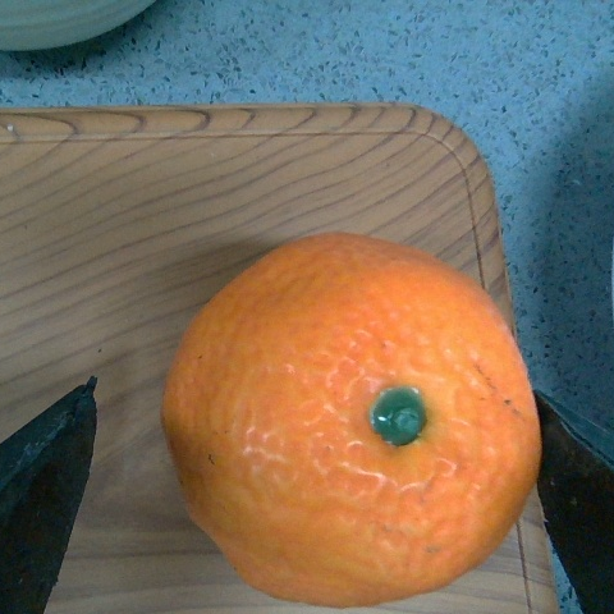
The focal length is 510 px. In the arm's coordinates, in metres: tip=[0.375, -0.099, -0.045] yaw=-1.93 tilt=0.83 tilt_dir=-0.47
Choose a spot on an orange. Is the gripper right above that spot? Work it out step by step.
Orange: pixel (343, 331)
Going straight down, the gripper lands at: (308, 407)
Offset right in the image: about -0.001 m
Offset up in the image: about 0.008 m
Image right, in the arm's axes = (cos(yaw), sin(yaw)) = (cos(-1.93), sin(-1.93)) = (-0.352, -0.936)
Image up, in the arm's axes = (-sin(yaw), cos(yaw)) = (0.936, -0.352)
Move = offset right * image right + offset up * image up = -0.001 * (-0.352, -0.936) + 0.008 * (0.936, -0.352) = (0.008, -0.002) m
New position = tip + move = (0.375, -0.099) + (0.008, -0.002) = (0.383, -0.101) m
Length of the move = sqrt(0.008^2 + (-0.002)^2) = 0.008 m
Lined up (within 0.02 m)? 0.008 < 0.02, so yes
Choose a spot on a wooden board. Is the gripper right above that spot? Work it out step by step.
Wooden board: pixel (36, 250)
Going straight down, the gripper lands at: (308, 407)
Offset right in the image: about -0.067 m
Offset up in the image: about 0.045 m
Image right, in the arm's axes = (cos(yaw), sin(yaw)) = (cos(-1.93), sin(-1.93)) = (-0.352, -0.936)
Image up, in the arm's axes = (-sin(yaw), cos(yaw)) = (0.936, -0.352)
Move = offset right * image right + offset up * image up = -0.067 * (-0.352, -0.936) + 0.045 * (0.936, -0.352) = (0.066, 0.047) m
New position = tip + move = (0.375, -0.099) + (0.066, 0.047) = (0.441, -0.052) m
Length of the move = sqrt(0.066^2 + 0.047^2) = 0.081 m
Lined up (within 0.02 m)? 0.081 >= 0.02, so no
